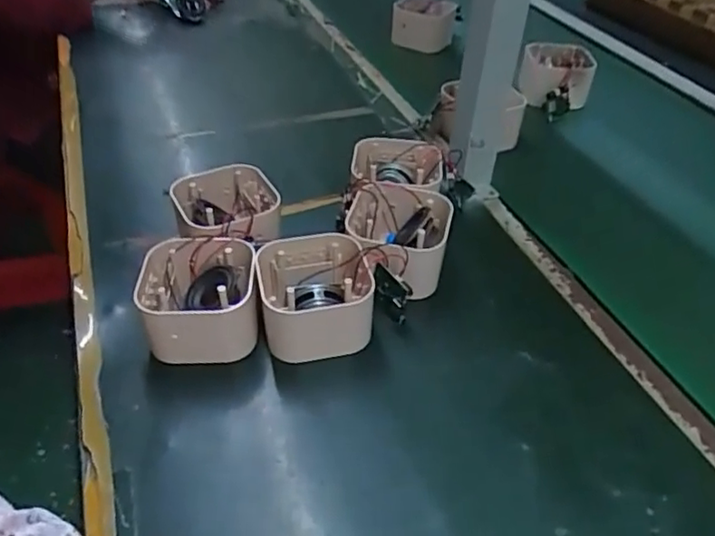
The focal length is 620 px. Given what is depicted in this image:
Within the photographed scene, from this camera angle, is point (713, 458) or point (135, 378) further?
point (135, 378)

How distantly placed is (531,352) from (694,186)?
17.49 inches

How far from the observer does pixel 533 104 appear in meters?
0.843

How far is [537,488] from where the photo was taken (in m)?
0.419

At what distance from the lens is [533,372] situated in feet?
1.611

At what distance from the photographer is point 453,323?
1.748 feet

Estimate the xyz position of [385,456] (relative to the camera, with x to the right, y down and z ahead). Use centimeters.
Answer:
(2.0, 13.4, 44.0)

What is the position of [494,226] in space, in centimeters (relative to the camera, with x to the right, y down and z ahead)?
(14.2, -4.3, 64.6)

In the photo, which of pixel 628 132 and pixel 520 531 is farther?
pixel 628 132

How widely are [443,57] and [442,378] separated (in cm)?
70.3

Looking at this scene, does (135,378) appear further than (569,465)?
Yes

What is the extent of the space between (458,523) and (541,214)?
48.4cm

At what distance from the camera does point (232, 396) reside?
1.591 feet

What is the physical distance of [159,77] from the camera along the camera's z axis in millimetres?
1008

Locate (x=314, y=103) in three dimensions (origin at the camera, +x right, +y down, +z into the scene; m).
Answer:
(-0.067, -0.253, 0.956)

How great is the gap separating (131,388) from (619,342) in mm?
400

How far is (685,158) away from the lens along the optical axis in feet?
2.685

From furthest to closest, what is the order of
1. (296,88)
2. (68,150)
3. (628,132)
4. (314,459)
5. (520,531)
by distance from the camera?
(296,88), (628,132), (68,150), (314,459), (520,531)

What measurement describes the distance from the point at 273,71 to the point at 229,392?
678 mm

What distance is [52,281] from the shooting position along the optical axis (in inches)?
57.21

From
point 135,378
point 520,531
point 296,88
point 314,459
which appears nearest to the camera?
point 520,531

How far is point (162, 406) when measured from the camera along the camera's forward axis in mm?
471

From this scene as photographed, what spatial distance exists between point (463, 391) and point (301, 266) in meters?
0.167
